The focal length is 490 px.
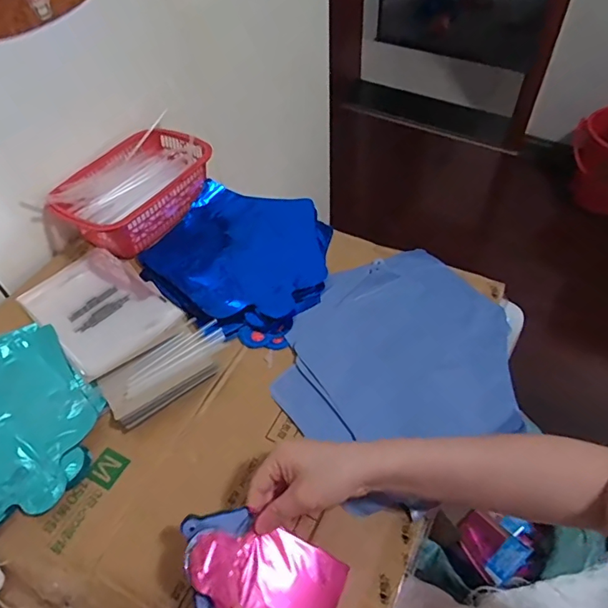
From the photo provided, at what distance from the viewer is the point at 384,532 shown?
44.2 centimetres

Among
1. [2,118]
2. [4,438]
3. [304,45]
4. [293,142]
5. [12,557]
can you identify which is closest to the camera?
[12,557]

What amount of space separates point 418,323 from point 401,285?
0.192ft

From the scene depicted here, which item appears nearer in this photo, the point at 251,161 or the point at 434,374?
the point at 434,374

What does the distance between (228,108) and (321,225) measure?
0.870m

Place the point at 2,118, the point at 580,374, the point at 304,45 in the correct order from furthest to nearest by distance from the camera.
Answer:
the point at 580,374, the point at 304,45, the point at 2,118

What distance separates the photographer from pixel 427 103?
2428 mm

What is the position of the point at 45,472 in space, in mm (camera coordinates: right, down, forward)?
(-252, 164, 476)

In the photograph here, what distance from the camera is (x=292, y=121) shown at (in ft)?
4.506

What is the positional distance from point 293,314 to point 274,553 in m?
0.277

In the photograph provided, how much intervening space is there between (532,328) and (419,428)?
1422 millimetres

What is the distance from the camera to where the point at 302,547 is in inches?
16.23

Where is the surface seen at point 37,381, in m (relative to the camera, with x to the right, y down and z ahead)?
(-0.295, 0.086, 0.542)

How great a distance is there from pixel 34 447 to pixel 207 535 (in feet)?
0.735

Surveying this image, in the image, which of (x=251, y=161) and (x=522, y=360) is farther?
(x=522, y=360)

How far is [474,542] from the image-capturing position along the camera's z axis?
2.346 feet

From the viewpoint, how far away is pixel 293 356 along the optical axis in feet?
1.810

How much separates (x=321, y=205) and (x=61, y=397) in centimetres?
112.3

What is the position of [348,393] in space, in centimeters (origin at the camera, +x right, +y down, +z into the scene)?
(4.7, 9.6, 52.2)

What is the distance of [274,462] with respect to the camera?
0.409 metres

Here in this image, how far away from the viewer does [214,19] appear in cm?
122.1

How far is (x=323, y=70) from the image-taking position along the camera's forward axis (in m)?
1.240

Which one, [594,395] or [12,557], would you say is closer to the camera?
[12,557]
